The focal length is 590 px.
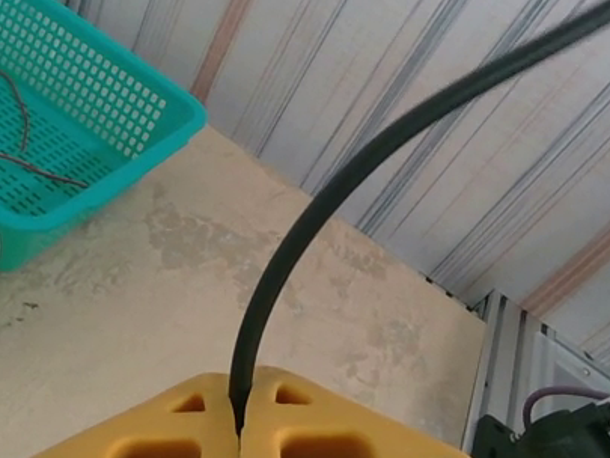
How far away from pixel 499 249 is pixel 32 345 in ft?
1.844

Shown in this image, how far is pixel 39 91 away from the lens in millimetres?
611

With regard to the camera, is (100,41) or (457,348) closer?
(100,41)

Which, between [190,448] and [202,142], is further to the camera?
[202,142]

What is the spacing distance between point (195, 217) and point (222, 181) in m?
0.078

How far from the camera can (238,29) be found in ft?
2.453

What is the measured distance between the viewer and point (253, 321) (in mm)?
89

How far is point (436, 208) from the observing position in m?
0.771

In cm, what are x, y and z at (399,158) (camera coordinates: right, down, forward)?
(11.8, -8.9, 75.7)

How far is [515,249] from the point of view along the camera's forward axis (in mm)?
760

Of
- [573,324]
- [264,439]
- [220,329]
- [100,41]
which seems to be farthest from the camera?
[573,324]

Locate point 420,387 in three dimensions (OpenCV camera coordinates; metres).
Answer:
(0.113, 0.156, 0.613)

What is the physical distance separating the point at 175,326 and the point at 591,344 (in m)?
0.543

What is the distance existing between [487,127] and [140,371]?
47.4 cm

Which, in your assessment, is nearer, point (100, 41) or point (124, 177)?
point (124, 177)

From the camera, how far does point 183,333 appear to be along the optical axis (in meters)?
0.512

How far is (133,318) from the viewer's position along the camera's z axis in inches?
19.58

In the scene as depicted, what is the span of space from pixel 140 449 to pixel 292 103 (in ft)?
2.380

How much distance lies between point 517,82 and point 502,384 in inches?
12.98

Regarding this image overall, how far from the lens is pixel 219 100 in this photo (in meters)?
0.809

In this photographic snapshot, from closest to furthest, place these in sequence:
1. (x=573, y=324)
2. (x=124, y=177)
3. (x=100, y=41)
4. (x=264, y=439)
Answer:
(x=264, y=439) → (x=124, y=177) → (x=100, y=41) → (x=573, y=324)

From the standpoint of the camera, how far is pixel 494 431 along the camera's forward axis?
0.609m

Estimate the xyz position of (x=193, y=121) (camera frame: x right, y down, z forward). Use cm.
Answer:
(-10.6, -10.2, 54.6)
